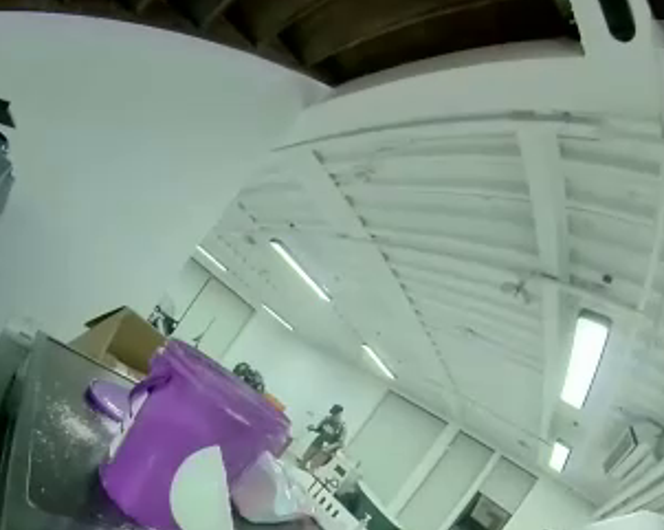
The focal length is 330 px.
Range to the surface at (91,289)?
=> 4.2 feet
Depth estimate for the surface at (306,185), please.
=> 9.8 feet
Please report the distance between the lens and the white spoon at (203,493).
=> 0.4 feet
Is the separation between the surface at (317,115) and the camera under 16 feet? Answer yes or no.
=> Yes
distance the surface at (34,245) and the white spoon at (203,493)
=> 4.9 feet
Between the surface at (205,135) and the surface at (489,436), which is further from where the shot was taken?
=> The surface at (489,436)
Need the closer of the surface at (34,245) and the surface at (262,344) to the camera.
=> The surface at (34,245)
